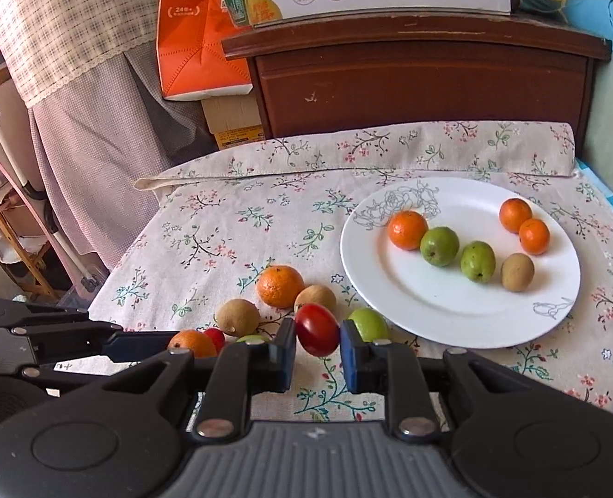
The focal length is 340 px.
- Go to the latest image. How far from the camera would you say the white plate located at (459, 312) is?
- About 21.9 centimetres from the camera.
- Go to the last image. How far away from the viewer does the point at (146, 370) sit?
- Around 7.8 centimetres.
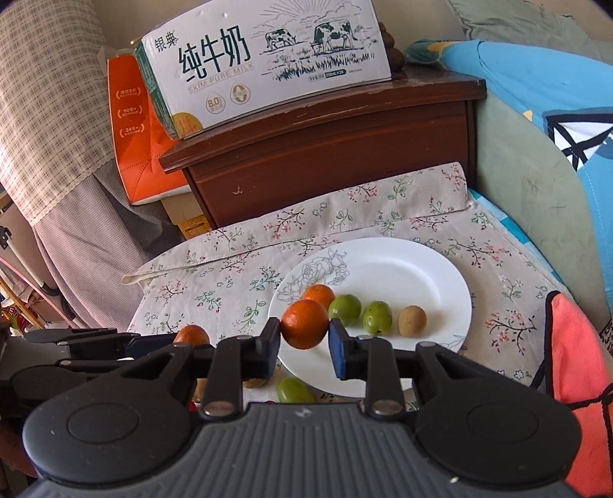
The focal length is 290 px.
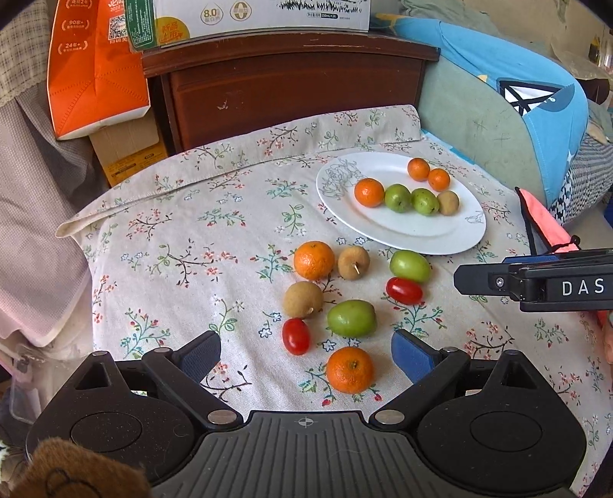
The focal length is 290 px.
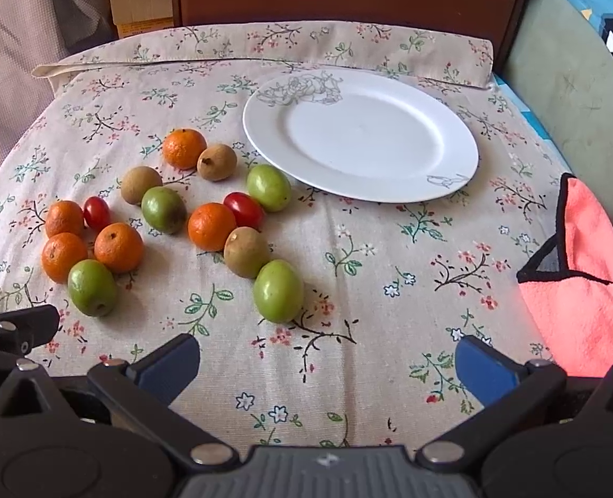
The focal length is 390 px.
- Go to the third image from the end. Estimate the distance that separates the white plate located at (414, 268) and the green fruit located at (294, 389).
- Close to 18.4 centimetres.
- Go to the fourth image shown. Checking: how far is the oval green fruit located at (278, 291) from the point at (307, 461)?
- approx 14.9 centimetres
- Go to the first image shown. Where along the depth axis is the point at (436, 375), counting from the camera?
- 8.5 centimetres, roughly.
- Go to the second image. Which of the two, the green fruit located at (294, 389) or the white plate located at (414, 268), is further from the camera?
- The white plate lies farther out.
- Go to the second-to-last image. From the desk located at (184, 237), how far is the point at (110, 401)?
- Roughly 23.3 centimetres.
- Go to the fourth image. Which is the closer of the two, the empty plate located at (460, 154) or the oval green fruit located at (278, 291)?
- Should be the oval green fruit.
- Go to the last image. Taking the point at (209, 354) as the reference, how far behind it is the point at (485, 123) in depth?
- Approximately 17.7 centimetres.
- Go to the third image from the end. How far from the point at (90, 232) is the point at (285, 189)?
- Looks like 44.0 centimetres.
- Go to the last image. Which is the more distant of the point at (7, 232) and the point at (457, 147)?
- It would be the point at (457, 147).
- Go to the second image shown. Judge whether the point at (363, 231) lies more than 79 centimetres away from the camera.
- no
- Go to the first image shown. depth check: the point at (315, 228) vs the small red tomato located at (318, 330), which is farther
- The point at (315, 228) lies farther out.
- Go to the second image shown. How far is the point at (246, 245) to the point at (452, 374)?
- Roughly 37.5 centimetres in a straight line.
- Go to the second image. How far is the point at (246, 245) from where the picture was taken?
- About 42.1 centimetres from the camera.
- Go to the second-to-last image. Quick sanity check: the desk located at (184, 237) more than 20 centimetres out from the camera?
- yes
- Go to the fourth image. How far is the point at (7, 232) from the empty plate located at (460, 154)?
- Somewhere around 37.8 centimetres.
